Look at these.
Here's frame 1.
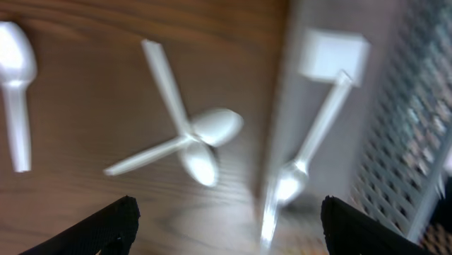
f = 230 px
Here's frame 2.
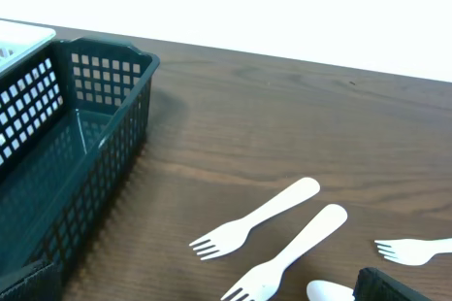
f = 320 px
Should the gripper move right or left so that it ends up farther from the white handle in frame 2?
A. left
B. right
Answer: A
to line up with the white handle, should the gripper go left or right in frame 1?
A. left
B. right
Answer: A
